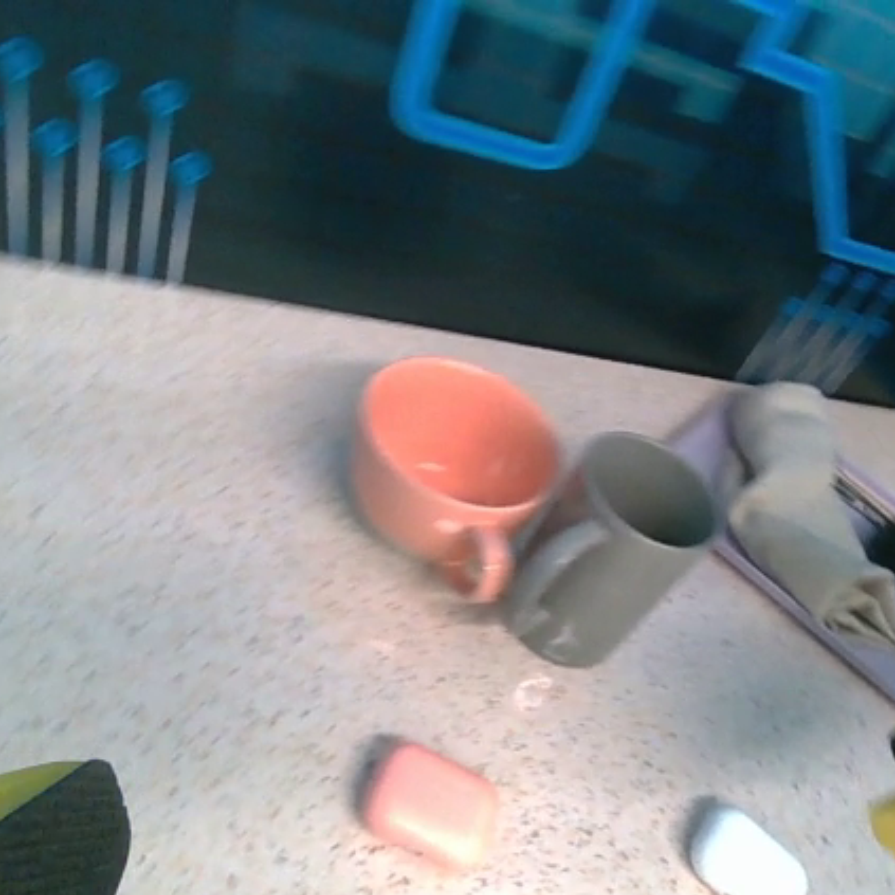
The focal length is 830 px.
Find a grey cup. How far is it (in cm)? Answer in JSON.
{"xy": [608, 519], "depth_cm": 39.1}
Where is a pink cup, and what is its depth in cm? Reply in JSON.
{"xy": [453, 445], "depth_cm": 49.9}
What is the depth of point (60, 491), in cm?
41.7
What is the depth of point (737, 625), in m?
0.55
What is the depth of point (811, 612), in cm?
55.5
